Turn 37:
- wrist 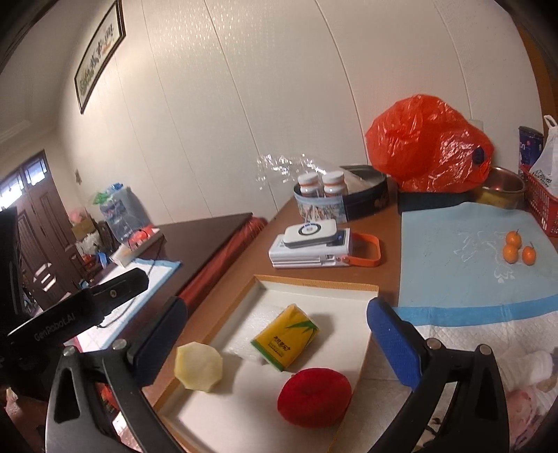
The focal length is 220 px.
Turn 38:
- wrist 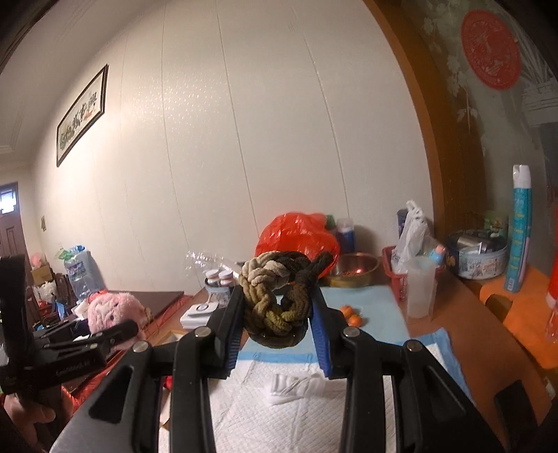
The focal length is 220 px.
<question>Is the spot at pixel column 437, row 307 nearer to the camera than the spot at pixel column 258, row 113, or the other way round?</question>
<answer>The spot at pixel column 437, row 307 is closer to the camera.</answer>
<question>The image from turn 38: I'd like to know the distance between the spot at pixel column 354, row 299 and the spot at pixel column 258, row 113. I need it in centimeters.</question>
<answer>Looks like 80.3 centimetres.</answer>
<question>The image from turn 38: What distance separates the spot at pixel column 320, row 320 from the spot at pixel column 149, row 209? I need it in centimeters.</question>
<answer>It comes to 122.1 centimetres.</answer>
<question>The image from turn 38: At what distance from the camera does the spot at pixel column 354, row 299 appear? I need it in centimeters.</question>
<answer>I'd say 58.3 centimetres.</answer>
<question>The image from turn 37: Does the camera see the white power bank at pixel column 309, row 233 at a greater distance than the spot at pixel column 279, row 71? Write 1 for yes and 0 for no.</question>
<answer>0</answer>
